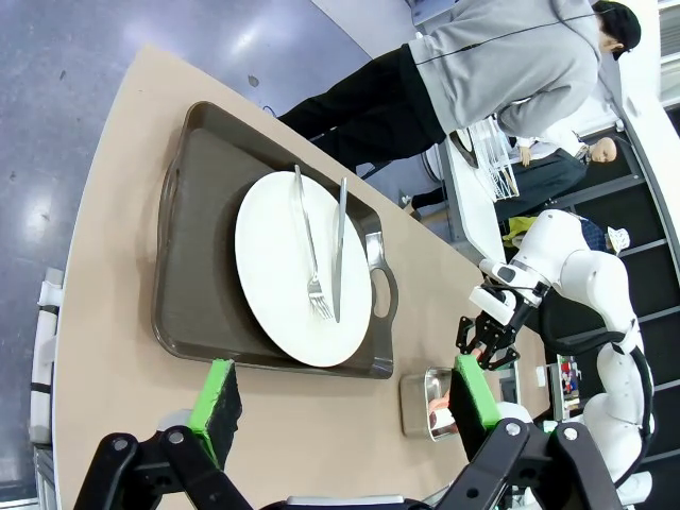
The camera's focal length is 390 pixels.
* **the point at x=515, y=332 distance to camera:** 60.3 centimetres.
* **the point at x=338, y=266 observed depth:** 54.4 centimetres.
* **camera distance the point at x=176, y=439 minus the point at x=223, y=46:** -163.7 centimetres.
